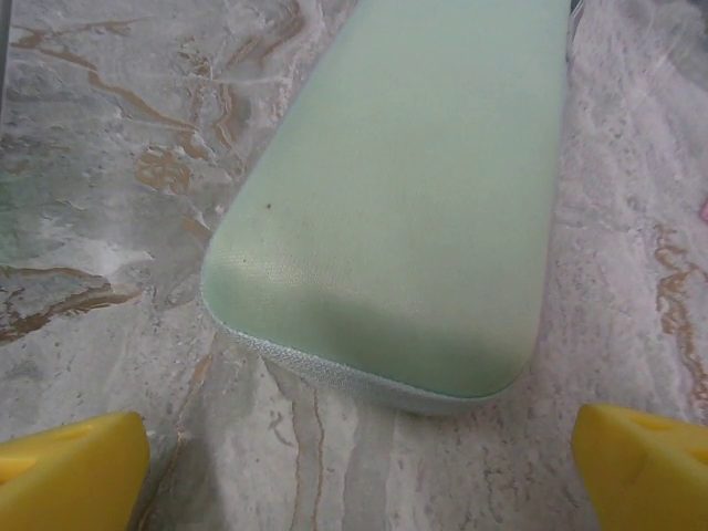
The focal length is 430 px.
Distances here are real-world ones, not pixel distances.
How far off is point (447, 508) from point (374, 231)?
0.230ft

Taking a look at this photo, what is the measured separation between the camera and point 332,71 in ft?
0.373

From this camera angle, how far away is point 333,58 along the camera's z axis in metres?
0.118

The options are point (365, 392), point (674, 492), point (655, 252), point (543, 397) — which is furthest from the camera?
point (655, 252)

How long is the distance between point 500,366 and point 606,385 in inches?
2.43

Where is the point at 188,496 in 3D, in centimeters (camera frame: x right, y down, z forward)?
(-4.0, 5.5, 10.1)

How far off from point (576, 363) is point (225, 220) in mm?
105

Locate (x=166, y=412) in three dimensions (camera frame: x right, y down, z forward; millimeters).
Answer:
(-49, 38, 110)

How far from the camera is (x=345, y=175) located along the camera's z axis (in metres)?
0.094

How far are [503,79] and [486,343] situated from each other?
0.244ft

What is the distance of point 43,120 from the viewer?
15.7 centimetres

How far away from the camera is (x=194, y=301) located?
0.413 feet

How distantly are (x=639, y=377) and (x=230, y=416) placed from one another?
0.380 ft

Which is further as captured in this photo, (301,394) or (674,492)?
(301,394)

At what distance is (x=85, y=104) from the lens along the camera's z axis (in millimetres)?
163

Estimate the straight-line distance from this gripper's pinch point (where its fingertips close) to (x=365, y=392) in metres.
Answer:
0.008

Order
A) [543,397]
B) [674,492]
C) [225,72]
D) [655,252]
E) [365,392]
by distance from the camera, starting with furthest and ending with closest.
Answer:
[225,72] → [655,252] → [543,397] → [365,392] → [674,492]

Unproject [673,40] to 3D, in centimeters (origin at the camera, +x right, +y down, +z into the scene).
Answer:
(15.9, -11.2, 21.4)

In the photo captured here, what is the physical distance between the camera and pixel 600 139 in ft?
0.570

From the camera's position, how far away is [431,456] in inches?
4.31

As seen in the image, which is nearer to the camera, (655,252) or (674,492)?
(674,492)

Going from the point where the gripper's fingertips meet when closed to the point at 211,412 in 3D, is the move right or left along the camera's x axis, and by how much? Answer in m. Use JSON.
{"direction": "left", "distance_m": 0.038}

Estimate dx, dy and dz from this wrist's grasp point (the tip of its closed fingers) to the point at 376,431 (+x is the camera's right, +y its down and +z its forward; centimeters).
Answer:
(0.4, 0.8, 1.8)

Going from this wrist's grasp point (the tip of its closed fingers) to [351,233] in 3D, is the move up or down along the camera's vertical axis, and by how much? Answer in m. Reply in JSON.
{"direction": "up", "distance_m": 0.042}

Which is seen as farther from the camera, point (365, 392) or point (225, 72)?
point (225, 72)

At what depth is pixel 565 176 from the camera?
16.2 centimetres

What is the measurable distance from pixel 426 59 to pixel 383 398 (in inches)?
3.52
